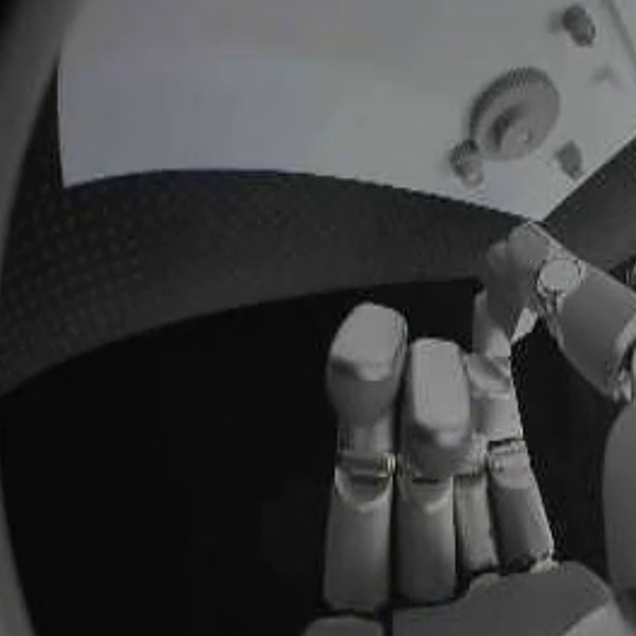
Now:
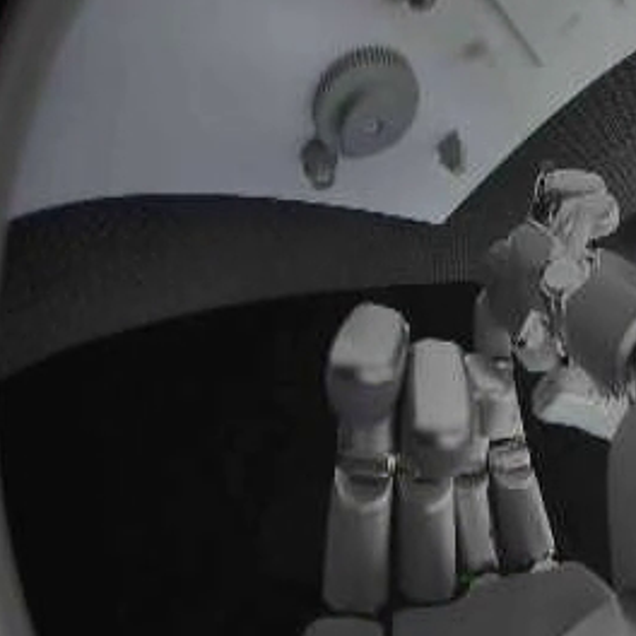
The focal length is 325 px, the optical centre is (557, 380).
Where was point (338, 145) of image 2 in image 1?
[491, 150]
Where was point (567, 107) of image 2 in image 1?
out of view
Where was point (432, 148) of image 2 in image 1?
[554, 154]
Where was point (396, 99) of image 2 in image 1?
[546, 114]
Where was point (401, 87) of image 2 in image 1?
[550, 106]
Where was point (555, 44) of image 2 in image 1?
out of view
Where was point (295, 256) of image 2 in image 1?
[419, 244]
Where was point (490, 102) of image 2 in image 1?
[604, 117]
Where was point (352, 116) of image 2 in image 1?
[511, 128]
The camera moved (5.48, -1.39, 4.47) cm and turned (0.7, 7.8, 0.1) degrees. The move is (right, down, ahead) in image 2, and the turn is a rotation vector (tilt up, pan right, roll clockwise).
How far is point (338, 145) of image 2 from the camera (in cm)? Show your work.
Match in image 1: (491, 150)
Lens distortion: too large to triangulate
Depth by eye: about 14.0 cm
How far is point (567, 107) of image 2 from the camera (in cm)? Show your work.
Match in image 1: out of view, so can't triangulate
Depth by eye: about 24.5 cm
